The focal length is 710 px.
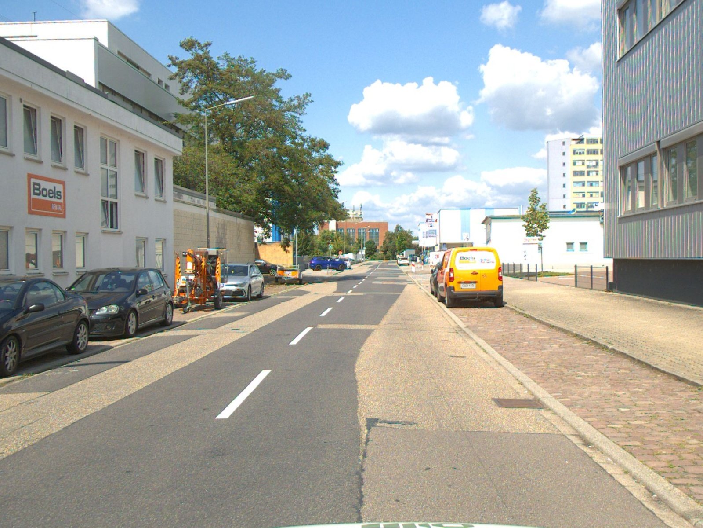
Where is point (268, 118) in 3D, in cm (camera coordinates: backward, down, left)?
(-4379, -853, 508)

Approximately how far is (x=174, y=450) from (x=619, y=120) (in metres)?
20.3

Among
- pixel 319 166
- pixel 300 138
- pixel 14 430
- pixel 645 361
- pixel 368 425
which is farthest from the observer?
pixel 300 138

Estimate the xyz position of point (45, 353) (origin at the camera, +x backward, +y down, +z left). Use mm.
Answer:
(-11648, 1366, 4918)

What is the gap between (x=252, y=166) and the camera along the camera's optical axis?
47552mm

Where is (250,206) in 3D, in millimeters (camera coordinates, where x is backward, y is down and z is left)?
(-44020, -3370, 6196)

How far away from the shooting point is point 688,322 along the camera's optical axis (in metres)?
14.1

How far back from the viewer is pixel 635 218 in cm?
2133

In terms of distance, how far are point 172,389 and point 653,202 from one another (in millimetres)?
15967

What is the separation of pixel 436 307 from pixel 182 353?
11.1m

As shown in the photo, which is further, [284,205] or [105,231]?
[284,205]

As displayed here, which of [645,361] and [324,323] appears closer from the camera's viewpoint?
[645,361]

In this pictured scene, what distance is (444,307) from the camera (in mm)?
22562

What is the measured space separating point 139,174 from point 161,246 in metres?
3.06

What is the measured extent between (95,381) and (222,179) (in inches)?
1164

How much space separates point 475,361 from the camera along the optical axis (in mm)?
11464

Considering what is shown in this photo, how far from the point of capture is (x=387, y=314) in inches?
781

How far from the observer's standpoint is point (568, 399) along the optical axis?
829cm

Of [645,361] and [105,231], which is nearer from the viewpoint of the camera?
[645,361]

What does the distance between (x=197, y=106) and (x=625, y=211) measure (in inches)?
1200

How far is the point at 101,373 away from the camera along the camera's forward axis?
11.1 meters

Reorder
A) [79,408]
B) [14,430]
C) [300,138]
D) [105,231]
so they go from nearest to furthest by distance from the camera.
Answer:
[14,430] → [79,408] → [105,231] → [300,138]

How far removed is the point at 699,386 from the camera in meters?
8.50
